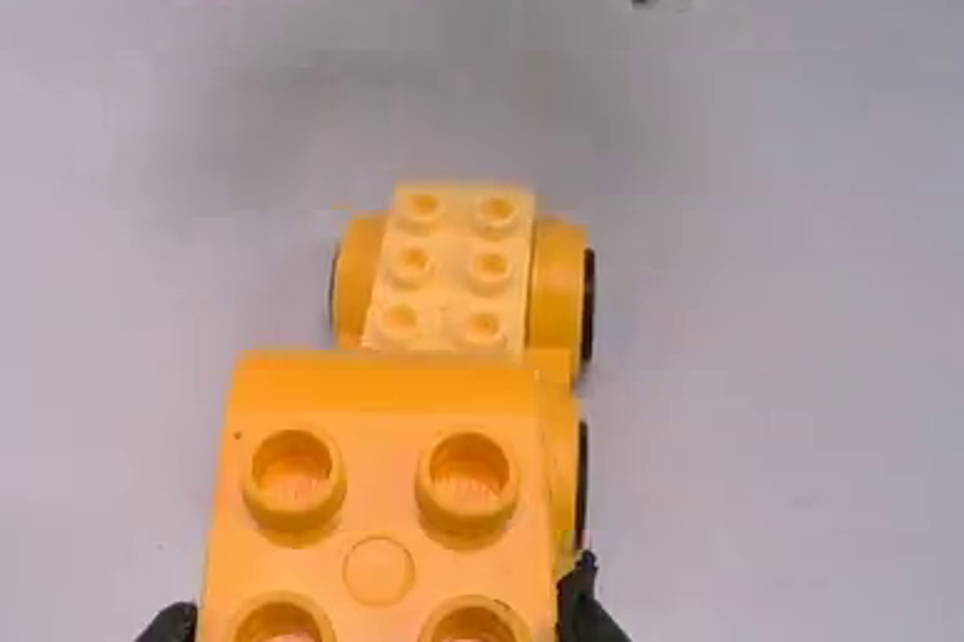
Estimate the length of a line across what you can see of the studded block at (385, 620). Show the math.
Physical span ≈ 3.2 cm
Endpoints: (201, 620), (555, 620)
Apparent span = 555 - 201 = 354 px
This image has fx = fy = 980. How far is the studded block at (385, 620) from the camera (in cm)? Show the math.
Distance from the camera = focal length * physical span / apparent span = 980 * 3.2 / 354 = 8.9 cm
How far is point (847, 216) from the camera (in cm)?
26.0
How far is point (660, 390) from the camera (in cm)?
22.9
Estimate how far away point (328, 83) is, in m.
0.318
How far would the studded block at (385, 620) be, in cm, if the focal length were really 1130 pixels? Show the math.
Distance from the camera = focal length * physical span / apparent span = 1130 * 3.2 / 354 = 10.2 cm
